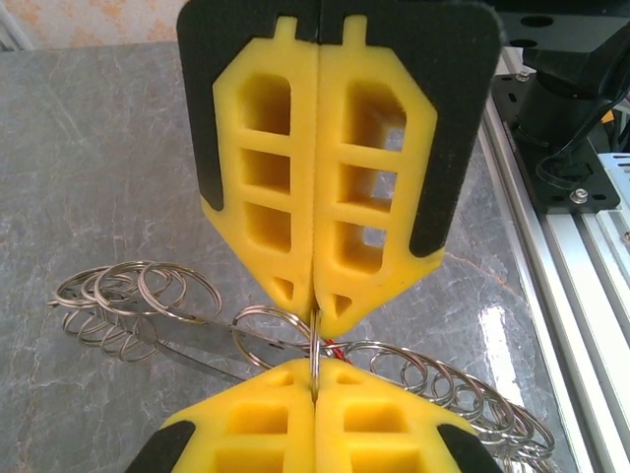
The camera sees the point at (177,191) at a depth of 0.400 metres.
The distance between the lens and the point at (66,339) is 0.315 metres.
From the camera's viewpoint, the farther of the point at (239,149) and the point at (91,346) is the point at (91,346).
